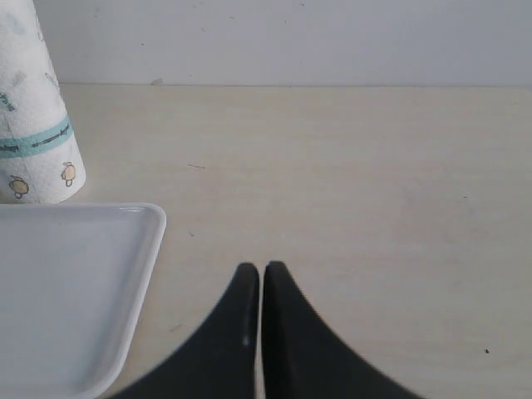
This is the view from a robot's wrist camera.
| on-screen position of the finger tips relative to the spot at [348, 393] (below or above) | Above. |
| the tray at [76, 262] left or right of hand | Left. |
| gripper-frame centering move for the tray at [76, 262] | Left 15.9 centimetres, then down 11.7 centimetres. |
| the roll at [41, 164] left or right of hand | Left. |
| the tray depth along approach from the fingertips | 21.1 centimetres. |
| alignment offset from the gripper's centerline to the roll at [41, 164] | Left 21.0 centimetres, then down 5.0 centimetres. |
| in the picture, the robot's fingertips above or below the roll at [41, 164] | Below. |
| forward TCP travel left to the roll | 27.9 centimetres. |
